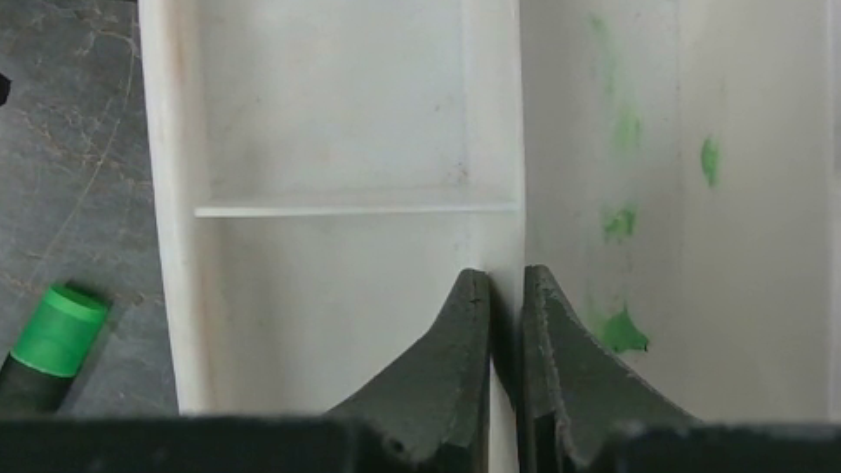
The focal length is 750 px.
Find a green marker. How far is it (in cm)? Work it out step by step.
Location: (42, 362)
Endpoints: (16, 346), (73, 376)
Apparent span = sqrt((73 - 16)**2 + (376 - 346)**2) = 64 px
True span ~ 2.6 cm
Depth = focal length * true span / apparent span = 750 * 2.6 / 64 = 30.5 cm
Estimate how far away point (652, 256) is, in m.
0.184
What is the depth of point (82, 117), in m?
0.327
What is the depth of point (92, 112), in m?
0.328
